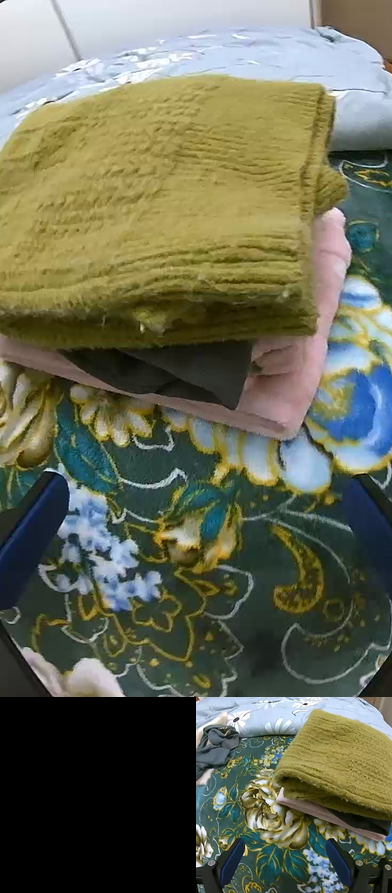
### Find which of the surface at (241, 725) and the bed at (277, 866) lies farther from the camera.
The surface at (241, 725)

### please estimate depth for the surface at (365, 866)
6.0 cm

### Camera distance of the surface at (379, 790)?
13.5 cm

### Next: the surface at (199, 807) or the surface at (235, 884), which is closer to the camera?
The surface at (235, 884)

